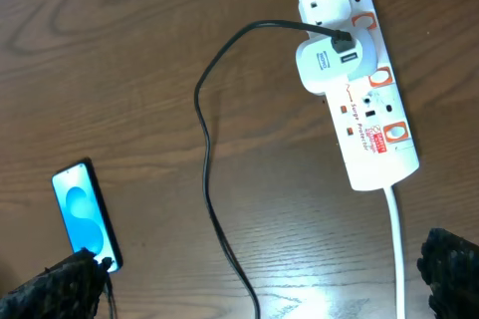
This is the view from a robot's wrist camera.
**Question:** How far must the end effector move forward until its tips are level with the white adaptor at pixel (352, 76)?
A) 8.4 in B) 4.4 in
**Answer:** A) 8.4 in

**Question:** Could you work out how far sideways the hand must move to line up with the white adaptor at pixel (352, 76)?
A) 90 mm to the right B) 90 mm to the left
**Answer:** A) 90 mm to the right

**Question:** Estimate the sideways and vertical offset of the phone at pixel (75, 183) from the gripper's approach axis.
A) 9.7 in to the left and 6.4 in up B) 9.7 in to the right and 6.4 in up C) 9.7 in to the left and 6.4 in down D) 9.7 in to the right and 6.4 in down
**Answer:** C) 9.7 in to the left and 6.4 in down

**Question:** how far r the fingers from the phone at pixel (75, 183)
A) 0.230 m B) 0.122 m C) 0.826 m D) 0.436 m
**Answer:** D) 0.436 m

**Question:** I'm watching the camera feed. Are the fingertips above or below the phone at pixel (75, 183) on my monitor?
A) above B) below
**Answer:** B) below

